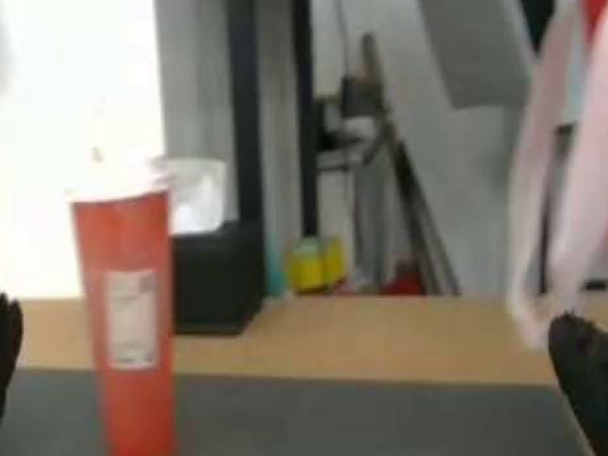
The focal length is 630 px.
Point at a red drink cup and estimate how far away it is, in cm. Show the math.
Location: (124, 231)
Edge pixels: (91, 333), (171, 322)
Size in the image = sqrt((171 - 91)**2 + (333 - 322)**2) = 81 px
True size ~ 6.3 cm
Distance from the camera = focal length * true size / size in the image = 630 * 6.3 / 81 = 49.0 cm
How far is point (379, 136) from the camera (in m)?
2.58
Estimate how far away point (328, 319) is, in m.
0.81
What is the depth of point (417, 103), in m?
2.98
